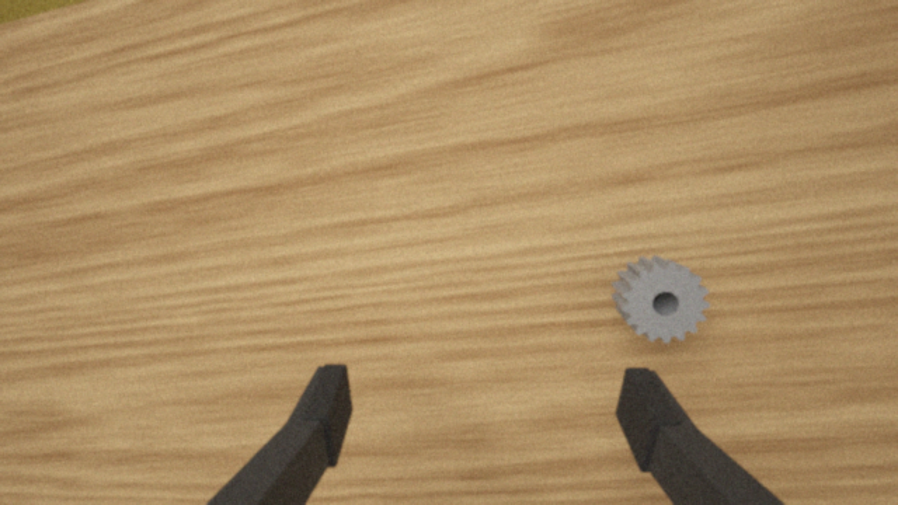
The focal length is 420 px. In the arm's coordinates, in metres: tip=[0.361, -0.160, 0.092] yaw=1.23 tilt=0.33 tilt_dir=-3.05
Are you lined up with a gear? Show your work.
Gear: pixel (667, 306)
Going straight down, the gripper lands at: (492, 343)
Gap right in the picture: about 0.066 m
Gap up in the picture: about 0.023 m
Picture right, in the arm's axes = (cos(yaw), sin(yaw)) = (cos(1.23), sin(1.23)) = (0.334, 0.942)
Picture up, in the arm's axes = (-sin(yaw), cos(yaw)) = (-0.942, 0.334)
Move = gap right * picture right + gap up * picture up = 0.066 * (0.334, 0.942) + 0.023 * (-0.942, 0.334) = (0.000, 0.070) m
New position = tip + move = (0.361, -0.160) + (0.000, 0.070) = (0.361, -0.090) m
Distance to move = sqrt(0.000^2 + 0.070^2) = 0.070 m
Lined up (within 0.02 m)? 0.070 >= 0.02, so no
